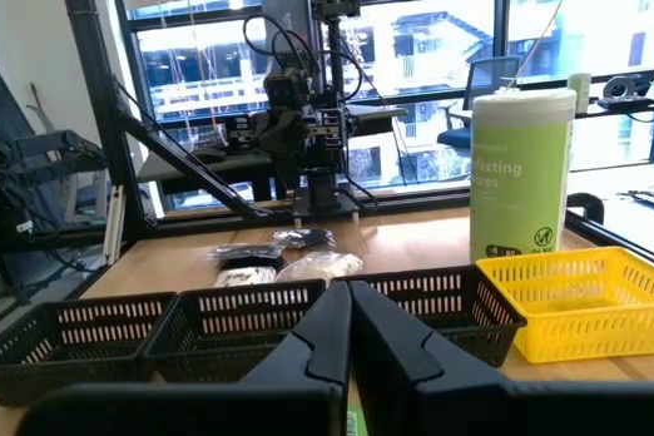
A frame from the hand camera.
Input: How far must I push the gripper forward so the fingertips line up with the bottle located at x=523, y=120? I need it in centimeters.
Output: 33.8
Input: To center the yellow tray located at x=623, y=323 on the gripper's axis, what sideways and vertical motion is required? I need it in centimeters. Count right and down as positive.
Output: (+24.0, +13.4)
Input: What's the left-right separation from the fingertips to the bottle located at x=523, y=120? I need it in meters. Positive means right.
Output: +0.205
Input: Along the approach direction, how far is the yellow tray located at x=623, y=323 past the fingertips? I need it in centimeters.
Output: 18.5
